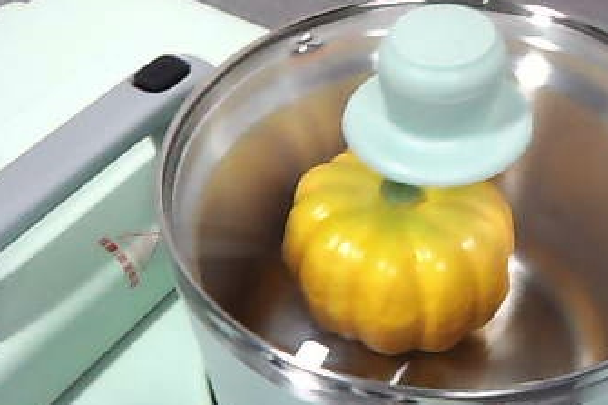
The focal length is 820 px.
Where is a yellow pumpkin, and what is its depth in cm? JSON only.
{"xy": [398, 266], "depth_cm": 26.6}
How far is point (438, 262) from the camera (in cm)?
26.6
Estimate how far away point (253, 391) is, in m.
0.22
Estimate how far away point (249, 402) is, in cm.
22.9
